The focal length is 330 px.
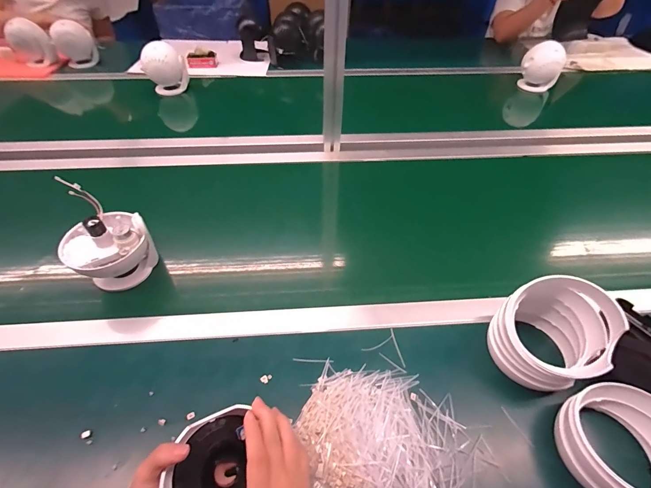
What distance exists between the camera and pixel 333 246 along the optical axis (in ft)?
3.526

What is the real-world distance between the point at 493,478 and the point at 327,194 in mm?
726

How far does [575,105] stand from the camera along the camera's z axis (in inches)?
60.54

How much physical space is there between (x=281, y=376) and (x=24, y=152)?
0.826m

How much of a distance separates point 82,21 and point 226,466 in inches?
73.49

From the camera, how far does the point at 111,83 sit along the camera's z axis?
1294 mm

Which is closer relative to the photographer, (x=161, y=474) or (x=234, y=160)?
(x=161, y=474)

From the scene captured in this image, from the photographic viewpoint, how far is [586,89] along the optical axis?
1483mm

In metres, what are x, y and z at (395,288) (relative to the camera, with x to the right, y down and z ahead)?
(0.273, 0.173, 1.303)

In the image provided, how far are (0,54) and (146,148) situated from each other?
0.980m

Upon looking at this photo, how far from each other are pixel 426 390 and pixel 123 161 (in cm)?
82.9

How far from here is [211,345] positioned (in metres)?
0.473

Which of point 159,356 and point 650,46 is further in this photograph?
point 650,46

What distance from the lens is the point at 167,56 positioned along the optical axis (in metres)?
1.001

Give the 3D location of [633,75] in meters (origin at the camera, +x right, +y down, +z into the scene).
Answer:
(1.275, -0.699, 1.377)

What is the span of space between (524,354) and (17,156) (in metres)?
1.096

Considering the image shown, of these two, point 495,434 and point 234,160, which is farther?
point 234,160

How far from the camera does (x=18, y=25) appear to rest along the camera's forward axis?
3.697ft

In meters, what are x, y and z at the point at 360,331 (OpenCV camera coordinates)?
(0.052, 0.131, 0.495)

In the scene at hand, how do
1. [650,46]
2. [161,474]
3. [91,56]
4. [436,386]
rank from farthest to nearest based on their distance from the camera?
[650,46], [91,56], [436,386], [161,474]

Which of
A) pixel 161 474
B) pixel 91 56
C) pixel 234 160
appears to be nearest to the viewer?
pixel 161 474

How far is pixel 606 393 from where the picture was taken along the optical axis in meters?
0.403

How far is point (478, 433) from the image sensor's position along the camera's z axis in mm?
404
